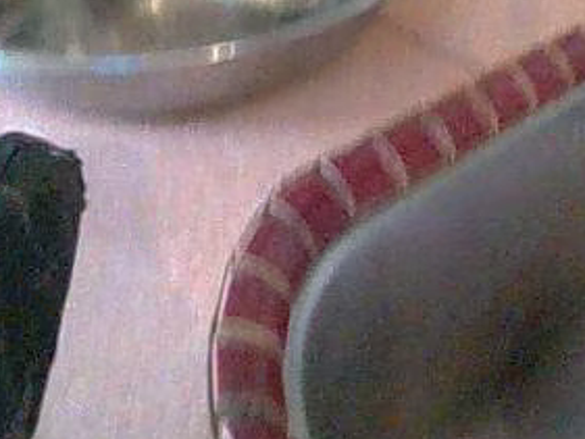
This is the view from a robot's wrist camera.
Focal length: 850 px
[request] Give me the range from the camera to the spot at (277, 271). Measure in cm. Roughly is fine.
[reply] Around 21 centimeters.
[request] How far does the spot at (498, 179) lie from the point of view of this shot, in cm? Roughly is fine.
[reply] The spot at (498, 179) sits about 26 centimeters away.
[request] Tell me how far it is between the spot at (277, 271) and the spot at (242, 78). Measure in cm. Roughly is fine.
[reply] My estimate is 6 centimeters.
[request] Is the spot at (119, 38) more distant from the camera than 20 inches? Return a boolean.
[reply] false
